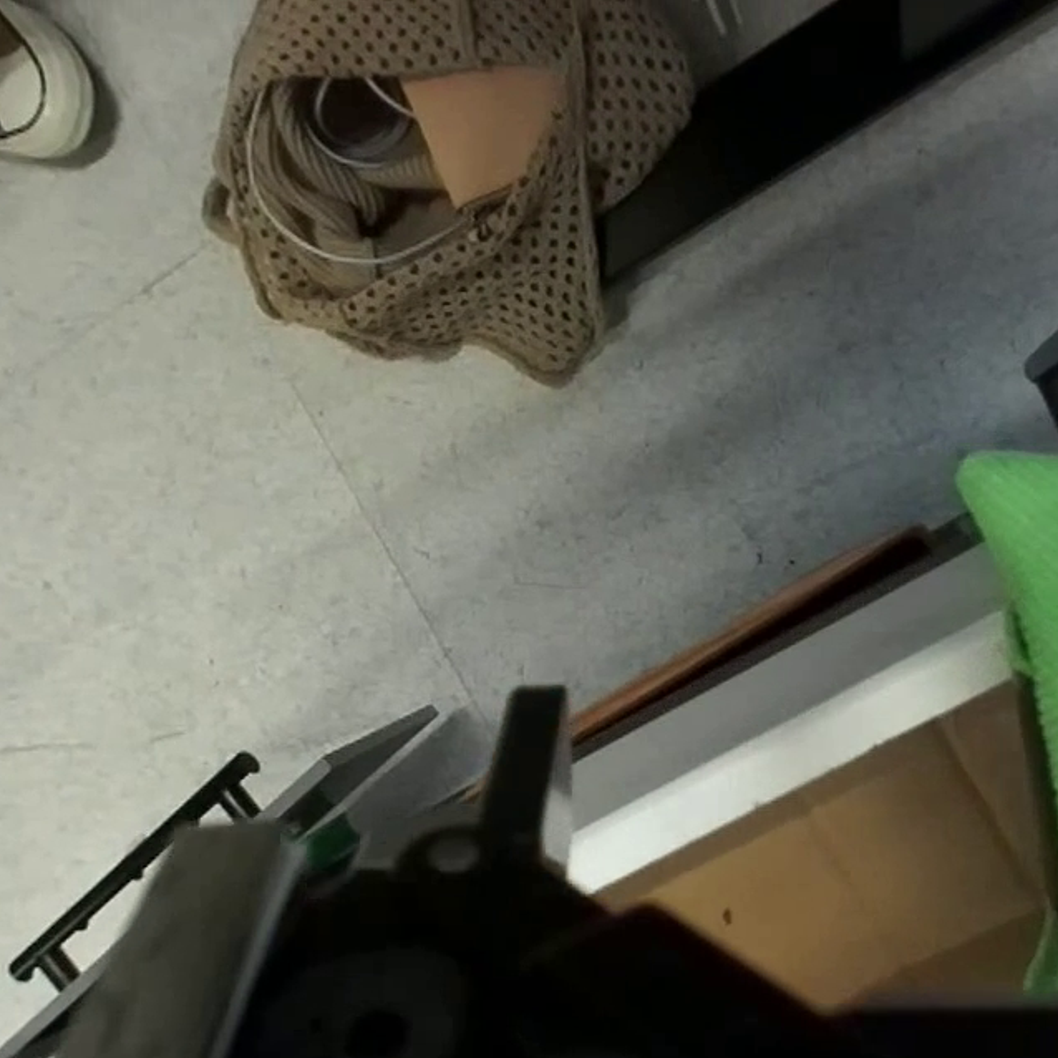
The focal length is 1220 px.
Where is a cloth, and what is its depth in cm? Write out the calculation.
Location: (501, 287)
Edge pixels: (219, 131), (625, 193)
Size in the image = sqrt((625 - 219)^2 + (193 - 131)^2) = 411 px
Physical size: about 26.2 cm
Distance = focal length * physical size / size in the image = 1220 * 26.2 / 411 = 77.8 cm
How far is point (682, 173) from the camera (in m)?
0.784
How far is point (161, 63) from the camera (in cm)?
86.4
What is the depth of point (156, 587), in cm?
91.4
